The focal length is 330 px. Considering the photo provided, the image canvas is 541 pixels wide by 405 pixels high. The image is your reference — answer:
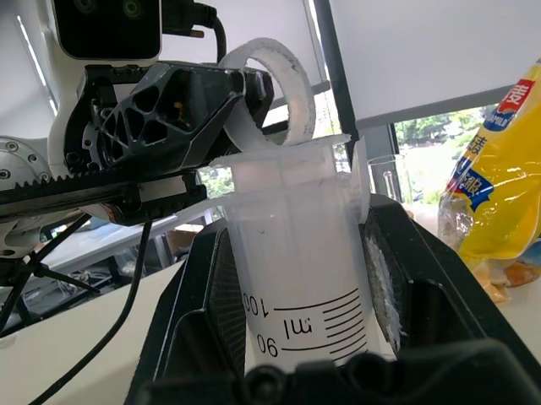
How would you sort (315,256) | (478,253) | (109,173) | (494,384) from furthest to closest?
(478,253), (109,173), (315,256), (494,384)

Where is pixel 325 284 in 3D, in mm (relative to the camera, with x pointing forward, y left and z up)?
(78, -14, -19)

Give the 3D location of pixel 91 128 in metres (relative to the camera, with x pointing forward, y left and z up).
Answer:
(0.129, 0.068, 0.029)

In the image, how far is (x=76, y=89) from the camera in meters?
0.133

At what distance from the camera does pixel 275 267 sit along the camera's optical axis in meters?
0.077

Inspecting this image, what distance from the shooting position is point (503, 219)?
23.0 cm

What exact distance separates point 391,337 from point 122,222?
0.095 m

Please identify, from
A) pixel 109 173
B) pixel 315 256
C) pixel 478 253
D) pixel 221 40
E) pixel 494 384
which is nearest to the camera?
pixel 494 384

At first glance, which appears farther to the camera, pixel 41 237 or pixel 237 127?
pixel 41 237

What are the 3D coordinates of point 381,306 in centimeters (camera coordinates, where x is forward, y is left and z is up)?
(7.8, -2.7, -2.5)

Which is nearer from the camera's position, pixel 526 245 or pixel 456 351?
pixel 456 351

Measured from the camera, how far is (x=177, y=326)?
61 mm

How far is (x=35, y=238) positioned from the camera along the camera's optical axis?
8.41 inches

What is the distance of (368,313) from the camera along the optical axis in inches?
3.29

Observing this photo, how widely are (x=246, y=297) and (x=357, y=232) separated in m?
0.032

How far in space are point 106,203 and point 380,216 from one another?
0.310 ft

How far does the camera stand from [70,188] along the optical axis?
99 mm

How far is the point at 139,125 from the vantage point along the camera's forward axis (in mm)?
94

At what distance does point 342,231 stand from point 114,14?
0.416ft

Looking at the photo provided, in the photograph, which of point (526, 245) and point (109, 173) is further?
point (526, 245)

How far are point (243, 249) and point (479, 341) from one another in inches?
1.98

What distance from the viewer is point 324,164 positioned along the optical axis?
0.075 metres

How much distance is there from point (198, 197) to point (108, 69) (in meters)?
0.062
